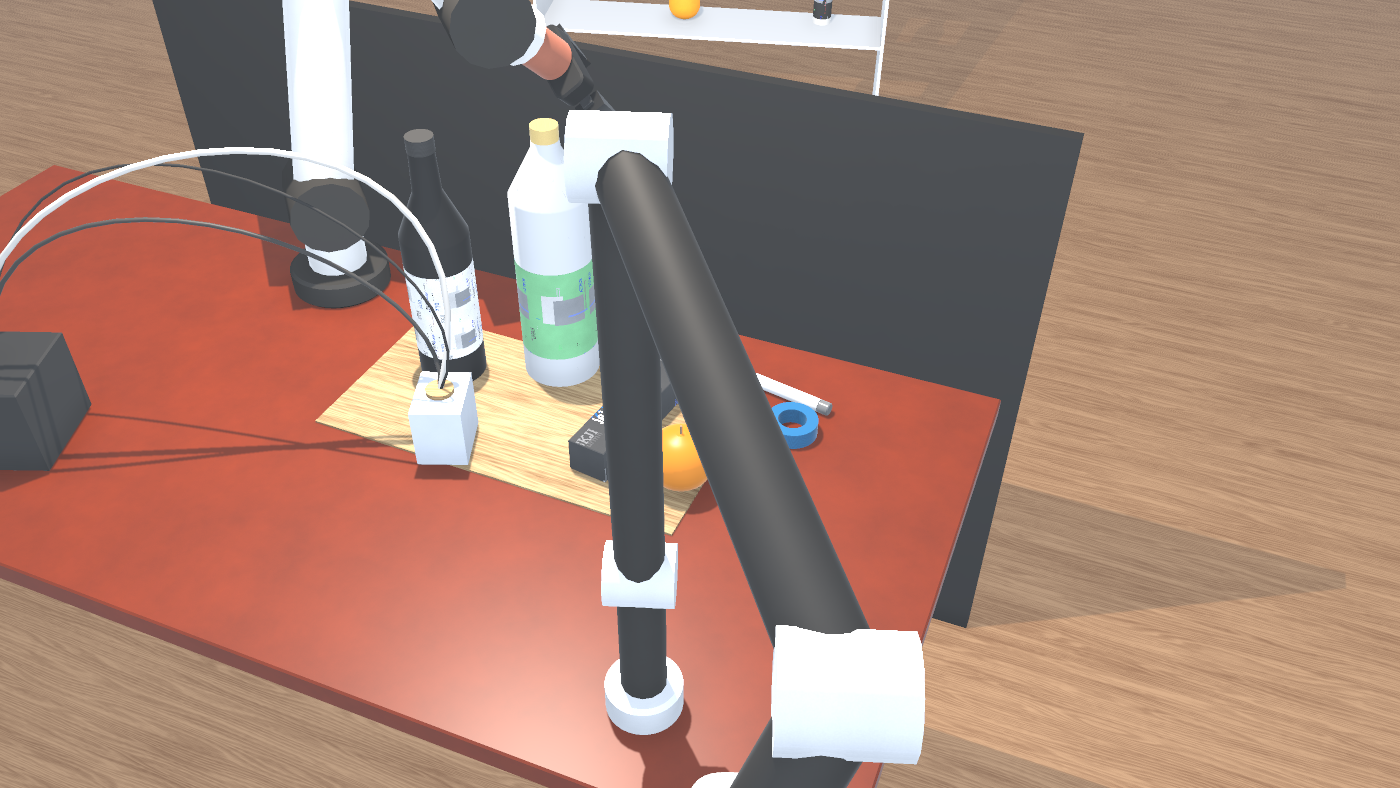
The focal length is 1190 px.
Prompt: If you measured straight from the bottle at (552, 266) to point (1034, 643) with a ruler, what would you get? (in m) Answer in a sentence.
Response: The segment joining the bottle at (552, 266) and point (1034, 643) has a length of 1.2 m.

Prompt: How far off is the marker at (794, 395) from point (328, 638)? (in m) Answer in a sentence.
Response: Measured point to point, point (328, 638) and the marker at (794, 395) are 0.6 m apart.

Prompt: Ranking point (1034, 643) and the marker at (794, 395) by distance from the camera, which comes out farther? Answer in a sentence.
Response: Of point (1034, 643) and the marker at (794, 395), the one with the larger depth is point (1034, 643).

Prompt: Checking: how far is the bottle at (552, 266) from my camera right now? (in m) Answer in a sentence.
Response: The depth of the bottle at (552, 266) is 1.3 m.

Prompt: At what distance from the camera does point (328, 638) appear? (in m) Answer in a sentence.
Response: The camera's distance to point (328, 638) comes out to 1.1 m.

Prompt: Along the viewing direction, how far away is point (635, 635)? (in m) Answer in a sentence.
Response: Point (635, 635) has a depth from the camera of 1.0 m.

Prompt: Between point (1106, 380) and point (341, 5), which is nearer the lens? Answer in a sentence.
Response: Checking point (341, 5) against point (1106, 380), the one with less depth is point (341, 5).

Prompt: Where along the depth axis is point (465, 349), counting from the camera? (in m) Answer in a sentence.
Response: The camera's distance to point (465, 349) comes out to 1.4 m.

